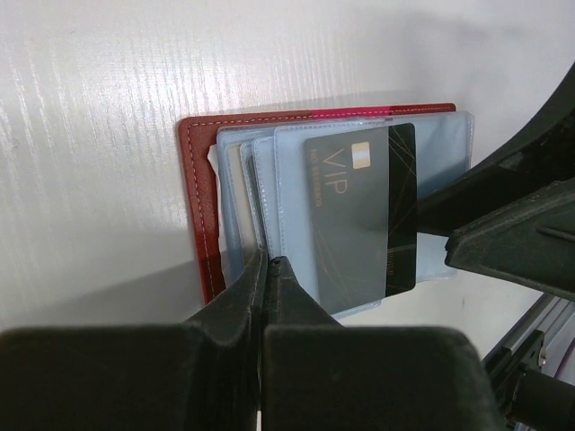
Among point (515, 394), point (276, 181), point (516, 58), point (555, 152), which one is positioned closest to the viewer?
point (276, 181)

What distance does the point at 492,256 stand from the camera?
0.136 m

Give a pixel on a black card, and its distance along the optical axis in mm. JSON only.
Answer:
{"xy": [359, 215], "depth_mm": 163}

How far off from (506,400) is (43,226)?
477 mm

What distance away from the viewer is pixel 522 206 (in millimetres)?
134

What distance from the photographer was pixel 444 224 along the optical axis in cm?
17.4

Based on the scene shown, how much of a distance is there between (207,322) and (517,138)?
17.3cm

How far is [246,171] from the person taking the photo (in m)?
0.138

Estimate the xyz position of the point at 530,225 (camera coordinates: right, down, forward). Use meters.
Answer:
(0.091, 0.002, 0.132)

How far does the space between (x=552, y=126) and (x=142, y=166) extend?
0.181 meters

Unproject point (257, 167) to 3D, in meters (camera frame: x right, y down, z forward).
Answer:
(-0.013, -0.020, 0.137)

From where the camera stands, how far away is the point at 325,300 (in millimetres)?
166

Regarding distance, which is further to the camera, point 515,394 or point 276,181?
point 515,394

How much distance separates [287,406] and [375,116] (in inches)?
7.49

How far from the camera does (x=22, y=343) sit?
1.27 inches

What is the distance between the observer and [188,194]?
0.450 feet

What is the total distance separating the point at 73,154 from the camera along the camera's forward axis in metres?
0.112

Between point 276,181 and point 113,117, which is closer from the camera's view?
point 113,117

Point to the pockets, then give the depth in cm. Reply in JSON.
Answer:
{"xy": [235, 189], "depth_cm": 13.9}
